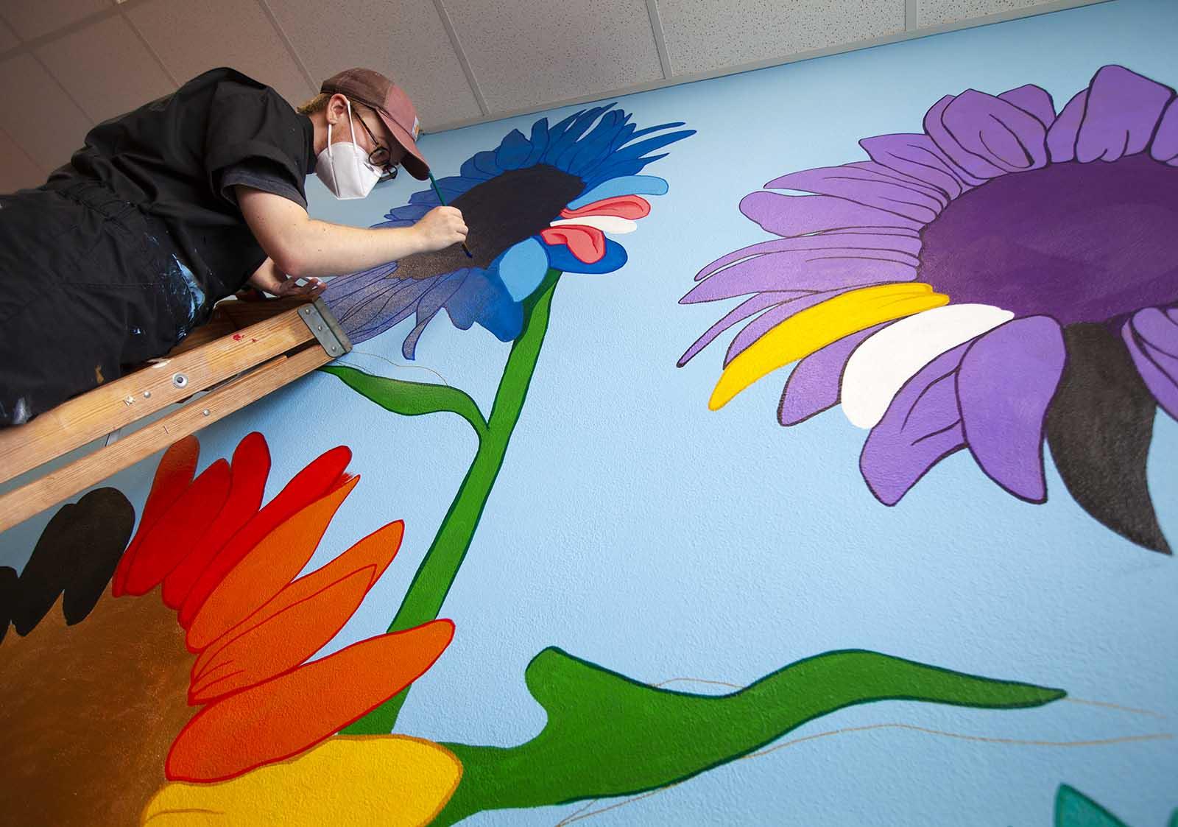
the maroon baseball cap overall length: 0.22 m
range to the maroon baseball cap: 1.29 m
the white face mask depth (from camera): 1.32 m
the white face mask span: 0.17 m
